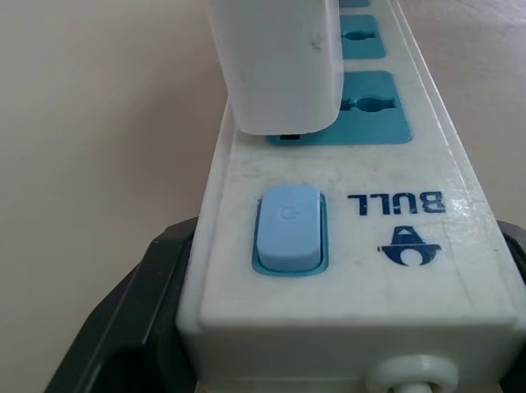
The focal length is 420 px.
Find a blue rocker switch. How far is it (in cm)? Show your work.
Pixel: (290, 228)
Edges: (256, 228), (321, 228)
Size in pixels = 321 − 256 = 65 px
Physical size ≈ 1.1 cm
Depth = focal length × physical size ÷ size in pixels = 420 × 1.1 ÷ 65 = 7.1 cm
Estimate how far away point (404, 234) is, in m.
0.075
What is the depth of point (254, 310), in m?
0.065
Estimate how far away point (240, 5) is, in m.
0.071
